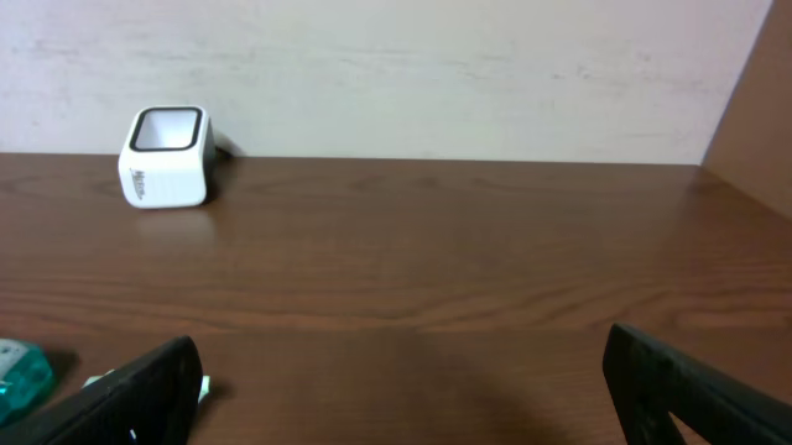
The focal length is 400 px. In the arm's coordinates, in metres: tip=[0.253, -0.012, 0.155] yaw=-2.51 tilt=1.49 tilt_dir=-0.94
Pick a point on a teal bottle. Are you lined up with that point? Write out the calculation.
Teal bottle: pixel (26, 371)
Going straight down, the gripper lands: below the image
Error right in the image ≈ -0.218 m
Error up in the image ≈ 0.099 m
Image right, in the arm's axes = (cos(yaw), sin(yaw)) = (cos(-2.51), sin(-2.51)) = (-0.807, -0.590)
Image up, in the arm's axes = (-sin(yaw), cos(yaw)) = (0.590, -0.807)
Move = error right * image right + error up * image up = -0.218 * (-0.807, -0.590) + 0.099 * (0.590, -0.807) = (0.234, 0.049) m
Target = tip + move = (0.253, -0.012) + (0.234, 0.049) = (0.487, 0.037) m
Distance to move = sqrt(0.234^2 + 0.049^2) = 0.239 m
Lined up (within 0.02 m)? 0.239 >= 0.02, so no
